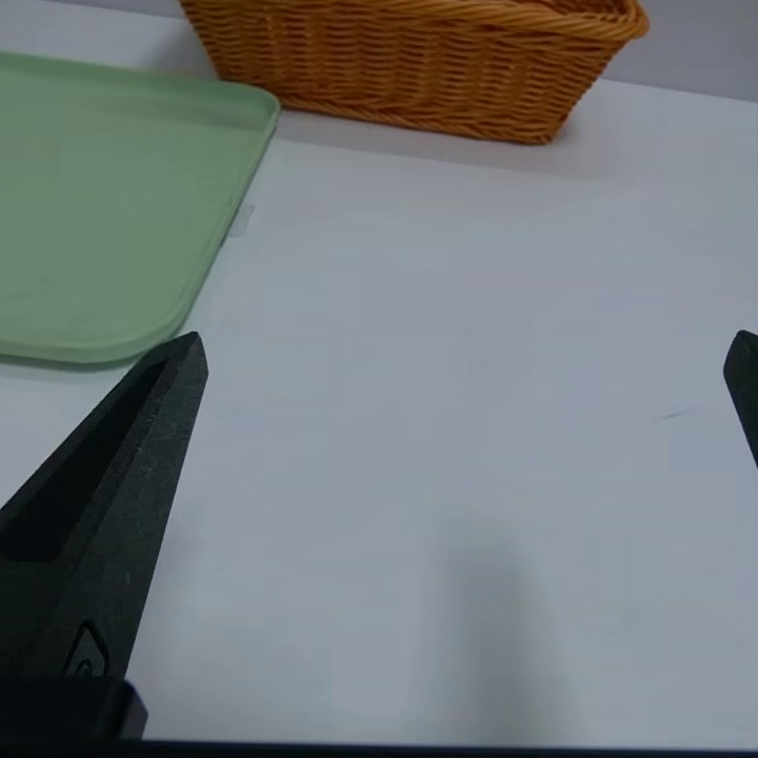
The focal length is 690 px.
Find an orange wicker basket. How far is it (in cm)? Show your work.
Position in the image: (462, 66)
Edge pixels: (218, 72), (600, 72)
Size in the image = 600 − 218 = 382 px
Real size ≈ 24.0 cm
Distance from the camera = focal length × real size / size in the image = 690 × 24.0 / 382 = 43.4 cm
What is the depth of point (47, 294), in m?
0.281
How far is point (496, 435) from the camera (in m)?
0.256
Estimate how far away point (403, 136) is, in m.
0.445
